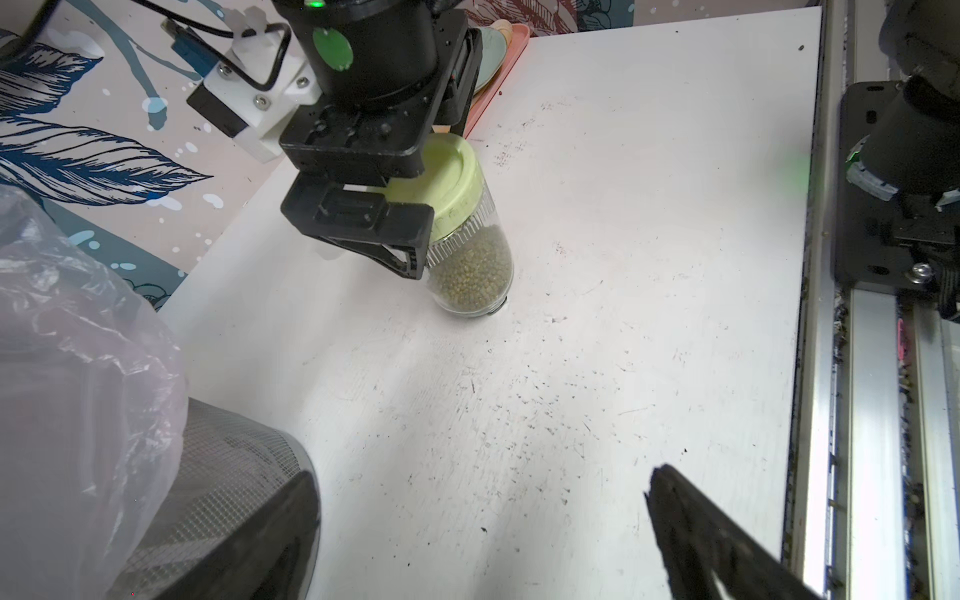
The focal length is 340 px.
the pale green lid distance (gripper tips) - 164 mm
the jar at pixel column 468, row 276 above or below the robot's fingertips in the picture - Above
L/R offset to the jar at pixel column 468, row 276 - Left 7 mm
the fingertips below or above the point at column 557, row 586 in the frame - Above
